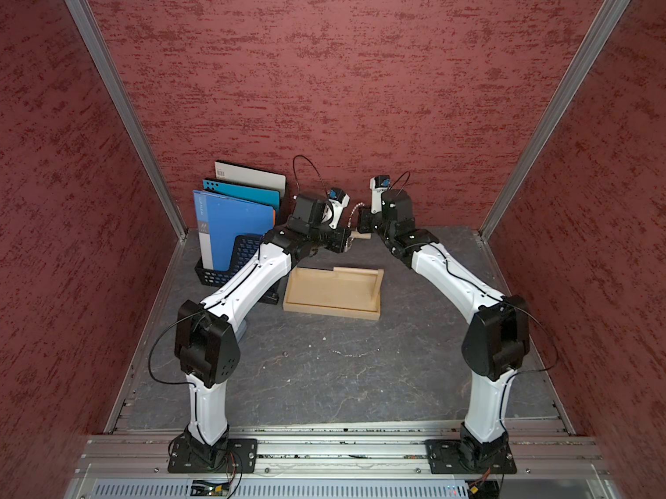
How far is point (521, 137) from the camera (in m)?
0.978
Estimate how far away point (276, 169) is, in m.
1.042
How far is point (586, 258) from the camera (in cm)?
80.5
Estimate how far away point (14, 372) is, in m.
0.584
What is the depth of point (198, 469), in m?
0.731
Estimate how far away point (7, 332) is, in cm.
57.1
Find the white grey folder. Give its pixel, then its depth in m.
(225, 171), 1.011 m
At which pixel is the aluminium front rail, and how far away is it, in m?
(297, 462), 0.747 m
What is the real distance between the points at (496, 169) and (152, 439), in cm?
128.1
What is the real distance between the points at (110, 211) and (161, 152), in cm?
27.5
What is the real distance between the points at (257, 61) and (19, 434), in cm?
94.6
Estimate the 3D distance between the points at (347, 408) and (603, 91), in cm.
99.6
